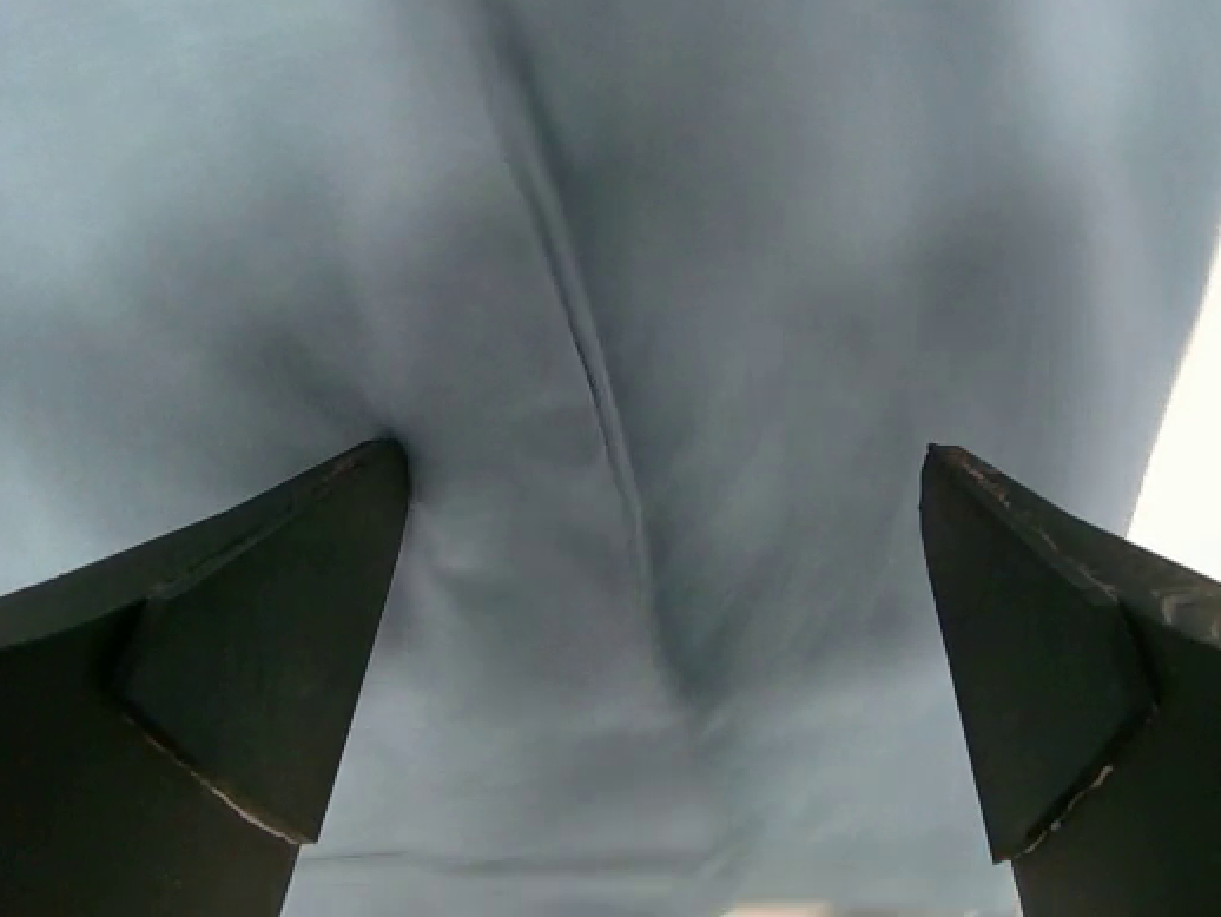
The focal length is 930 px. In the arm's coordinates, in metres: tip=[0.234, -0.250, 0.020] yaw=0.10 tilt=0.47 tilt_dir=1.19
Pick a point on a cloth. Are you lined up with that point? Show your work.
Cloth: at (665, 152)
Spot straight below the gripper: (647, 433)
Gap right in the picture ≈ 0.004 m
Gap up in the picture ≈ 0.048 m
Picture right, in the arm's axes = (cos(yaw), sin(yaw)) = (cos(0.10), sin(0.10)) = (0.995, 0.100)
Picture up, in the arm's axes = (-sin(yaw), cos(yaw)) = (-0.100, 0.995)
Move = gap right × picture right + gap up × picture up = 0.004 × (0.995, 0.100) + 0.048 × (-0.100, 0.995) = (-0.001, 0.048) m
Goal = tip + move = (0.234, -0.250) + (-0.001, 0.048) = (0.233, -0.202) m
Length of the move = √((-0.001)² + 0.048²) = 0.048 m
Lined up (within 0.02 m)? 0.048 ≥ 0.02, so no
